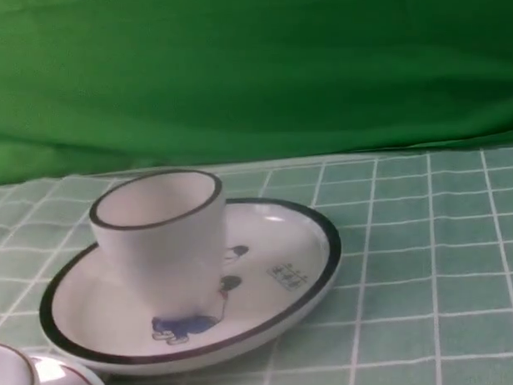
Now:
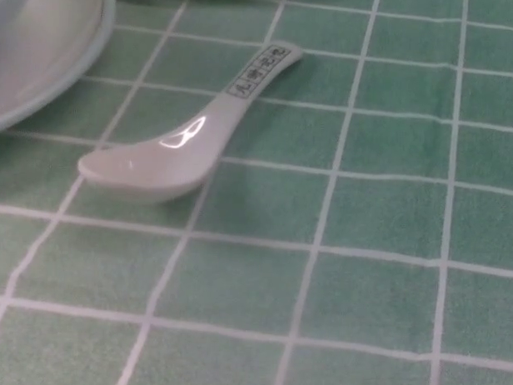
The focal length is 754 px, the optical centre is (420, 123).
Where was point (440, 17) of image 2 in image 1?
[416, 357]
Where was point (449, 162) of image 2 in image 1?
out of view
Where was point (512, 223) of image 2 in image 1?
out of view
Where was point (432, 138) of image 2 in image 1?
out of view
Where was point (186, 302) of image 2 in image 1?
out of view
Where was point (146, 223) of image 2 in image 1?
out of view
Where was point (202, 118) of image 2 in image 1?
out of view
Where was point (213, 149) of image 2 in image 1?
out of view
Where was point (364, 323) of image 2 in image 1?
out of view
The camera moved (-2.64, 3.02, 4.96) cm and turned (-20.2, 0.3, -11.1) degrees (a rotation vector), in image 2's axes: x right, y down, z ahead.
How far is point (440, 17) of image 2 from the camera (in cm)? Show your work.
Match in image 1: (416, 357)
Lens distortion: small
Without the rotation = (416, 357) rotated by (20.2, -0.3, 11.1) degrees = (394, 80)
Parallax in y = 80 − 17 = 63 px
Pixels from centre = 80 − 123 = -43 px
Depth = (focal length × move down − pixels from centre × move ahead) / parallax = (754 × 3.02 − (-43) × 4.96) / 63 = (2277.08 − (-213.28)) / 63 = 2490.36 / 63 = 39.5 cm
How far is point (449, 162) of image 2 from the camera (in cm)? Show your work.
Match in image 1: out of view, so can't triangulate
Estimated depth ≈ 32.0 cm
